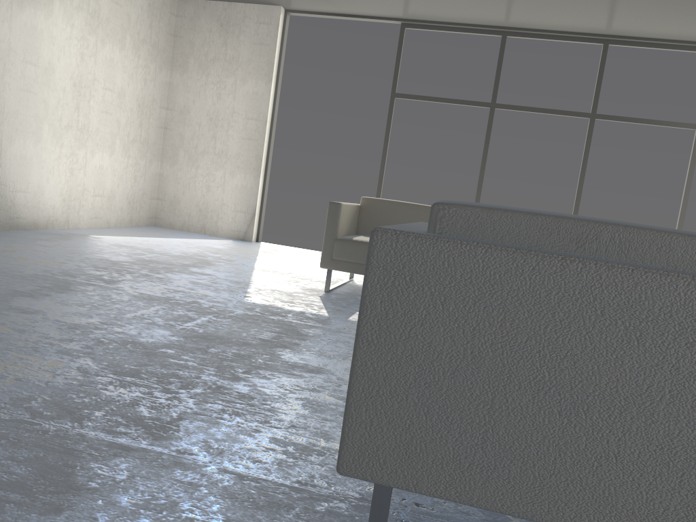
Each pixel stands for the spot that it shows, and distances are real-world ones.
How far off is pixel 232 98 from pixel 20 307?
14.6 ft

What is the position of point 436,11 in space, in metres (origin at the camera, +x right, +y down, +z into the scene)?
(0.85, -2.39, 5.78)

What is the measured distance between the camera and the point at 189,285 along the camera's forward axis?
3512 mm

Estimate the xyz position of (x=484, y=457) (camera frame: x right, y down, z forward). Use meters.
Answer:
(0.22, 0.32, 0.99)

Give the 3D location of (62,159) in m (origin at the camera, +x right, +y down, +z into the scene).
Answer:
(-2.46, -0.88, 5.20)

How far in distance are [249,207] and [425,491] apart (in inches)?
226

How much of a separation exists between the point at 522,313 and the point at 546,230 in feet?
0.50

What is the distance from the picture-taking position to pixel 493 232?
1.02 meters

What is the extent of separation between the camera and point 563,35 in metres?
5.85

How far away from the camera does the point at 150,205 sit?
6.68 metres

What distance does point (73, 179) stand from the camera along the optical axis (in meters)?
5.37

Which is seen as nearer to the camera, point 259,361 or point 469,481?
point 469,481

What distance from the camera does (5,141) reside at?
455 centimetres

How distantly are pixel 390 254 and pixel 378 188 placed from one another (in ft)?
17.8

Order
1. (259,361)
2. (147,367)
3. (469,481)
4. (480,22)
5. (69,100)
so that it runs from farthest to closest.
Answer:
1. (480,22)
2. (69,100)
3. (259,361)
4. (147,367)
5. (469,481)

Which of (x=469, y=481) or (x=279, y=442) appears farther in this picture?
(x=279, y=442)

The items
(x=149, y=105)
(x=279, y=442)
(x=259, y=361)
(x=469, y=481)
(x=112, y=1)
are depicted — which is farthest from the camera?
(x=149, y=105)

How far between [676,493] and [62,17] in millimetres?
5435

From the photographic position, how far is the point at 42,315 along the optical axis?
2.40 metres

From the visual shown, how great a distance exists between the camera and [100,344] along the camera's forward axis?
2.13 meters

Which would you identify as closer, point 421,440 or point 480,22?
point 421,440

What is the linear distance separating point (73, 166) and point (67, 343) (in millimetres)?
3743

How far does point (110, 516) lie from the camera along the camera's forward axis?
43.3 inches
